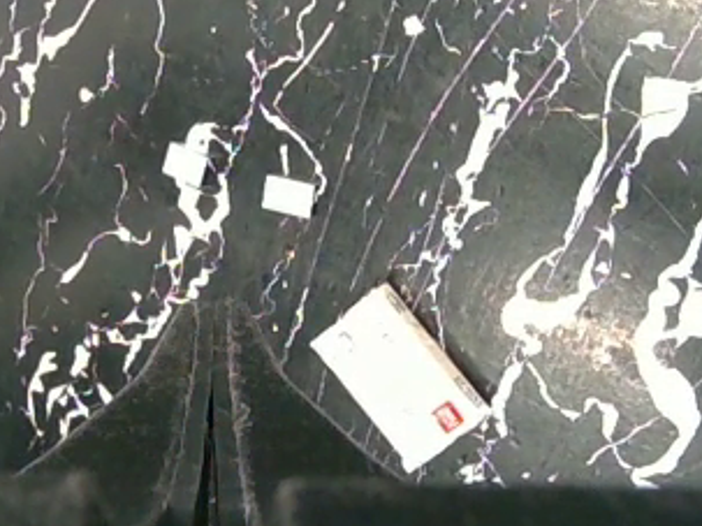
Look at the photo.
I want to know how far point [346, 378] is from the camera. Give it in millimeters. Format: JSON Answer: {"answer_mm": 312}
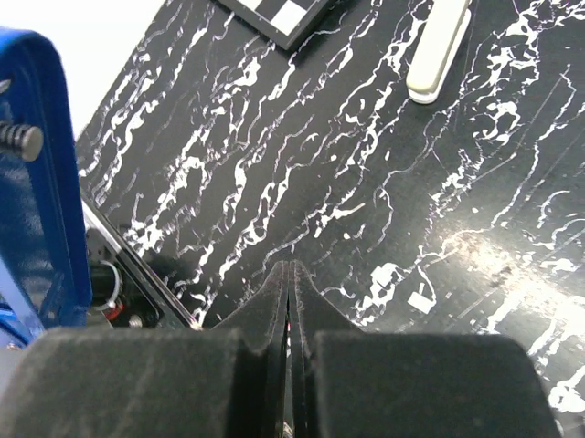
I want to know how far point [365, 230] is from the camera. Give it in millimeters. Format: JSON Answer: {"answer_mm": 375}
